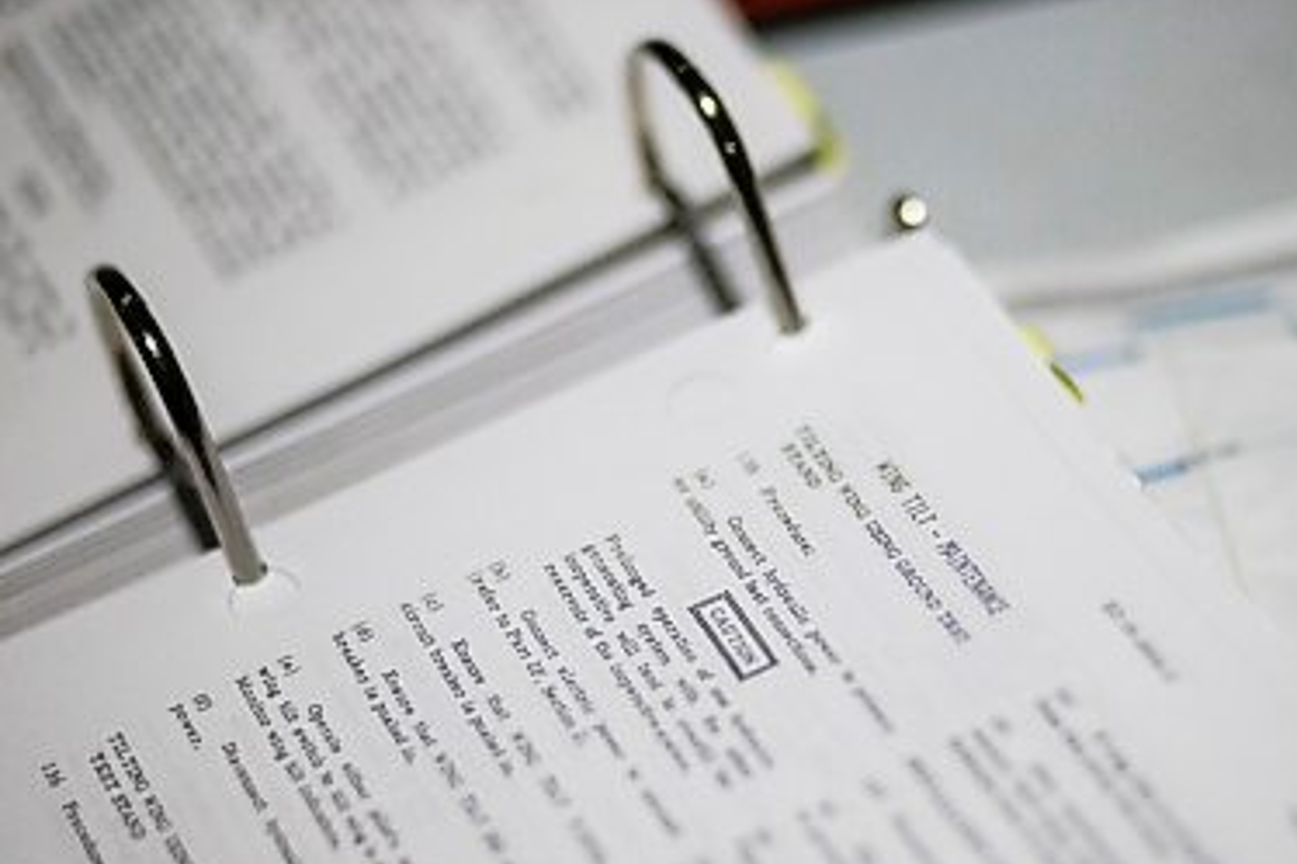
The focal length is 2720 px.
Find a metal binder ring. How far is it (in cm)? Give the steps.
Pixel: (171, 414)
Opposite edges: (98, 268), (258, 581)
Apparent size = √((258 - 98)² + (581 - 268)²) = 352 px
Actual size ≈ 3.2 cm
Depth = focal length × actual size / apparent size = 2720 × 3.2 / 352 = 24.7 cm
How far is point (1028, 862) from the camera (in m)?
0.216
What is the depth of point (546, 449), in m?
0.254
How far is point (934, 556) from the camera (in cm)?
23.6
